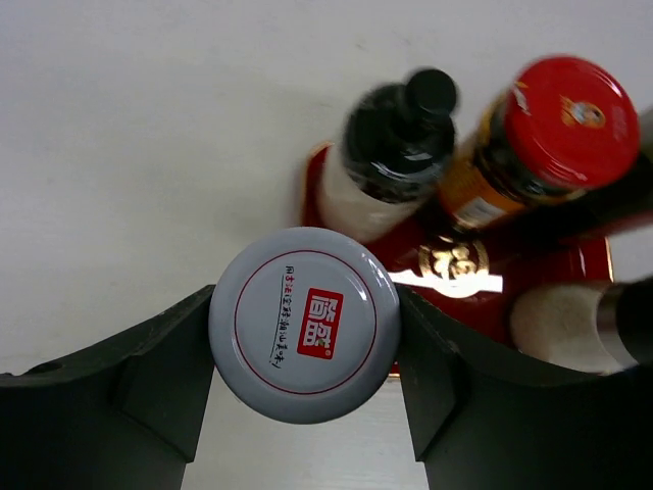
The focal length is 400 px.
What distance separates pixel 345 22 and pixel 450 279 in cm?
23.1

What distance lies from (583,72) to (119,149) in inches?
11.36

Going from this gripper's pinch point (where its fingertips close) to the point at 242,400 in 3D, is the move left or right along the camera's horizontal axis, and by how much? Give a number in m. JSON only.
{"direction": "left", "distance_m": 0.018}

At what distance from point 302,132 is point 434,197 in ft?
0.377

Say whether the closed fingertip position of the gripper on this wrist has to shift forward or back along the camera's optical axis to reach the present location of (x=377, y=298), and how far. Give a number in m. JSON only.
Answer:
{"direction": "back", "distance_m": 0.024}

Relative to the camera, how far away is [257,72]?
1.032 feet

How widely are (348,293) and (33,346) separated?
0.239 meters

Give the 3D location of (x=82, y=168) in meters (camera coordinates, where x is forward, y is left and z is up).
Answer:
(0.282, 0.169, 0.058)

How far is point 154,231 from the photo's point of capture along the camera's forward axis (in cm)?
28.0

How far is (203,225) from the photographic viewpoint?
0.936ft

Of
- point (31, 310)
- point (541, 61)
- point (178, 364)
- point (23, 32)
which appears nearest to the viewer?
point (178, 364)

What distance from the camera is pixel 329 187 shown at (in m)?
0.247

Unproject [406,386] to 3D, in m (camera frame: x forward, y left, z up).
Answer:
(0.125, -0.028, -0.043)

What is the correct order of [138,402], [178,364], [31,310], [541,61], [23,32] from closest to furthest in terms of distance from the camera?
1. [138,402]
2. [178,364]
3. [541,61]
4. [31,310]
5. [23,32]

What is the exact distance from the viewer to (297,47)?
1.063ft

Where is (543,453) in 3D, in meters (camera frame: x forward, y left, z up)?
(0.053, -0.030, -0.027)

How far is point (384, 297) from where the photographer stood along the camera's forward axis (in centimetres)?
12.6

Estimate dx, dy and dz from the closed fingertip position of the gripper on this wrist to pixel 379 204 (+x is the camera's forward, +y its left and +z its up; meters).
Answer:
(0.064, -0.037, 0.041)

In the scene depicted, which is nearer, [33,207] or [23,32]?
[33,207]

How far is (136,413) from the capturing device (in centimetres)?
8.1

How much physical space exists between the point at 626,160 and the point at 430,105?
99 millimetres

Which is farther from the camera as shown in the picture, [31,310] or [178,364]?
[31,310]

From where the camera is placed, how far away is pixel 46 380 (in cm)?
6.3

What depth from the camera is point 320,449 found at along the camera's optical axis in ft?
0.868

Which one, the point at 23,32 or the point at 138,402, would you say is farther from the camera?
the point at 23,32

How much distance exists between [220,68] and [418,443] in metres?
0.300

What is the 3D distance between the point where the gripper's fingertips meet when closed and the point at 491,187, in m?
0.126
